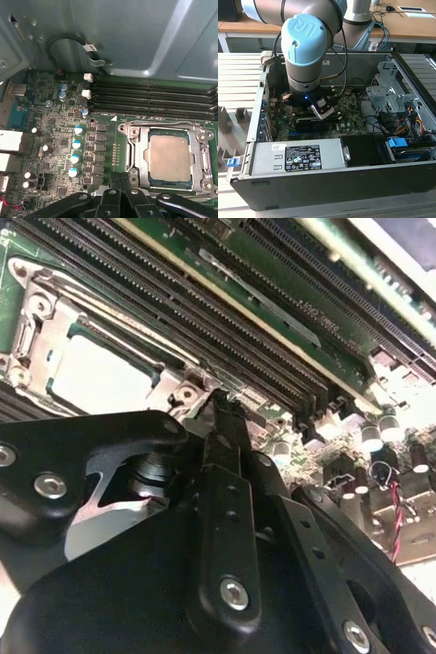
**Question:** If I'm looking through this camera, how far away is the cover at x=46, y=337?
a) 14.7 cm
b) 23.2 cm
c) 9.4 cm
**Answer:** a

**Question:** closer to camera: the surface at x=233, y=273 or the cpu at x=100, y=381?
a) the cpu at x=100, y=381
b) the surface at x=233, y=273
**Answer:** b

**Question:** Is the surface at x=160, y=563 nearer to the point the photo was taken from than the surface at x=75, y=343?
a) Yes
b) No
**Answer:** a

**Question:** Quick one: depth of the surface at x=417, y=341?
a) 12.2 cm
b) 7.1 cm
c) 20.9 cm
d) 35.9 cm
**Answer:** a

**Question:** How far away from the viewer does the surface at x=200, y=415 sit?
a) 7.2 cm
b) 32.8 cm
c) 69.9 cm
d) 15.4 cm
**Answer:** d

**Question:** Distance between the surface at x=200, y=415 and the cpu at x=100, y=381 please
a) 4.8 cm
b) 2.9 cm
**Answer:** a

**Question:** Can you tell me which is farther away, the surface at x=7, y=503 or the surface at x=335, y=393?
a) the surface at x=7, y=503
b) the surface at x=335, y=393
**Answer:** b

